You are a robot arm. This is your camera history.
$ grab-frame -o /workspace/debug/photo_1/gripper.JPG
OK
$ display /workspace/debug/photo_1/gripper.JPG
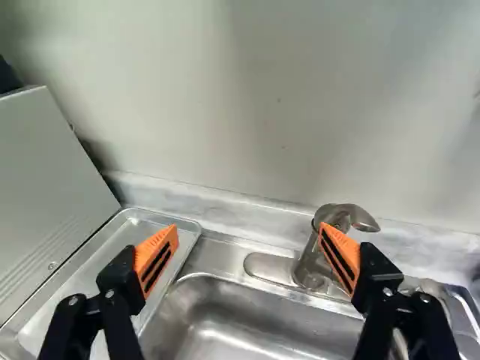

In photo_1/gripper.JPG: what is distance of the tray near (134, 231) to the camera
roughly 449 mm
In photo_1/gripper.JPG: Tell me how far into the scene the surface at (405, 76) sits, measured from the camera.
roughly 217 mm
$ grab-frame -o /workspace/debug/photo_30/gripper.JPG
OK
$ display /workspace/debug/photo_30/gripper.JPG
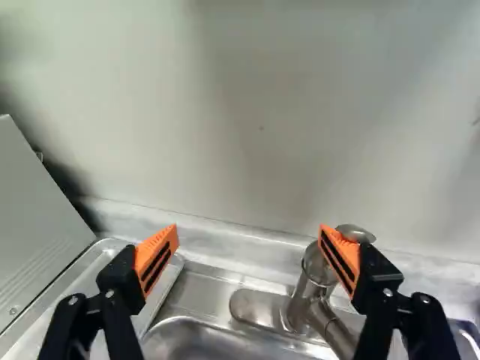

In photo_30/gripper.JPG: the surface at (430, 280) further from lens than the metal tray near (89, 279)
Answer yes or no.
no
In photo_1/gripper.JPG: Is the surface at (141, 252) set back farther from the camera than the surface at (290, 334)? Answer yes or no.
no
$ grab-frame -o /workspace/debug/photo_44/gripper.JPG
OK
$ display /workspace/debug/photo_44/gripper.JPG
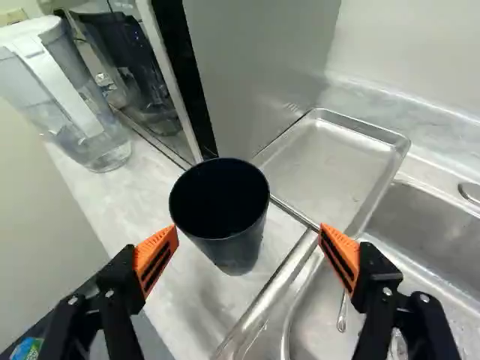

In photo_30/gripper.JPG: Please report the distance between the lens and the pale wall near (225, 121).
roughly 258 mm
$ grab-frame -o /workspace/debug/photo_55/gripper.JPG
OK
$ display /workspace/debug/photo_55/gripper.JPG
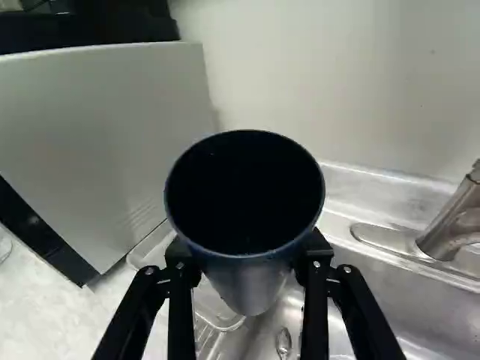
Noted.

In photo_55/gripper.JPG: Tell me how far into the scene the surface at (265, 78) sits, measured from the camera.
roughly 387 mm
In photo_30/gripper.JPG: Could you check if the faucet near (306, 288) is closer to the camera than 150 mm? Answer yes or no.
no
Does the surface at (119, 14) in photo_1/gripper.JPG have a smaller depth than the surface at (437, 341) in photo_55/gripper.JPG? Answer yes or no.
yes
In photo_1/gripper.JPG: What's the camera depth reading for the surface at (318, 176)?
roughly 337 mm
